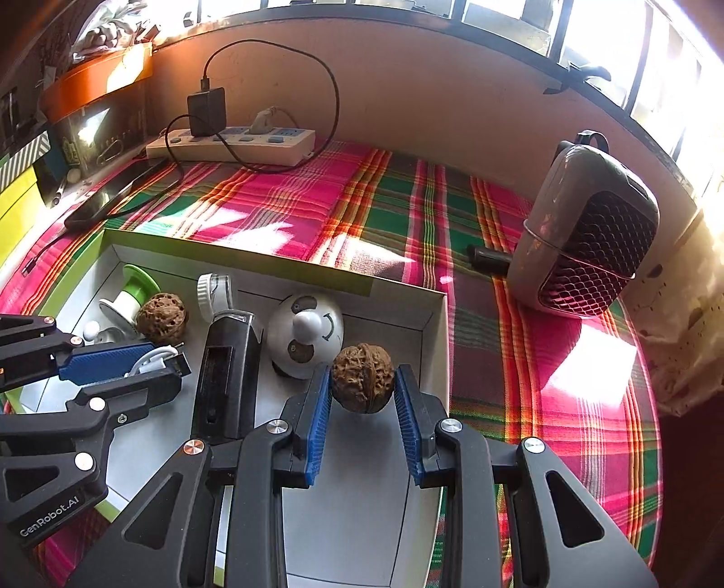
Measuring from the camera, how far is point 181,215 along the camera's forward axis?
0.675ft

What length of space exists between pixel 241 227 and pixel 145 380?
147 mm

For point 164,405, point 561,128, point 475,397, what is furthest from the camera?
point 561,128

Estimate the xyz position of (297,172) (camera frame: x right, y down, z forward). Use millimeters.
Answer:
(-68, -144, 276)

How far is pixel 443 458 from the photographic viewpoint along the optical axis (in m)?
0.070

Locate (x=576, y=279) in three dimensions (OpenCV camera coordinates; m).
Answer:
(0.150, -0.016, 0.150)

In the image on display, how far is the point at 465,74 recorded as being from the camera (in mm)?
247

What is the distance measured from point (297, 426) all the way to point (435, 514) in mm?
58

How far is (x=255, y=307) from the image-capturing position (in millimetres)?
155

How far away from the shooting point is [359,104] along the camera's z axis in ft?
1.040

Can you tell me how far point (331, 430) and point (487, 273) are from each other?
172mm

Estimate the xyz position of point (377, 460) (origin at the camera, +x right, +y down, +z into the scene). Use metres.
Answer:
(0.008, 0.073, 0.115)

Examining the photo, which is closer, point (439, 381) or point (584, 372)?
point (439, 381)

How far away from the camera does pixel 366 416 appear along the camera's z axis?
12.8cm

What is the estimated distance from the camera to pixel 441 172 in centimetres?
33.5

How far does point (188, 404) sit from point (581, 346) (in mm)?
280

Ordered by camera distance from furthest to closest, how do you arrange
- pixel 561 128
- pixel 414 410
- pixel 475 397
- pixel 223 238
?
pixel 561 128 > pixel 223 238 > pixel 475 397 > pixel 414 410

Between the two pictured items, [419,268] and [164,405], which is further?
[419,268]

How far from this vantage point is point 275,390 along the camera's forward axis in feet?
0.424

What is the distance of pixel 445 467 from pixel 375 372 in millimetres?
52

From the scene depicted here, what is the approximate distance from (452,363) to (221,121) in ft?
1.317

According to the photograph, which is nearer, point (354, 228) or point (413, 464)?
point (413, 464)

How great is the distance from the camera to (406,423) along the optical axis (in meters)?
0.090
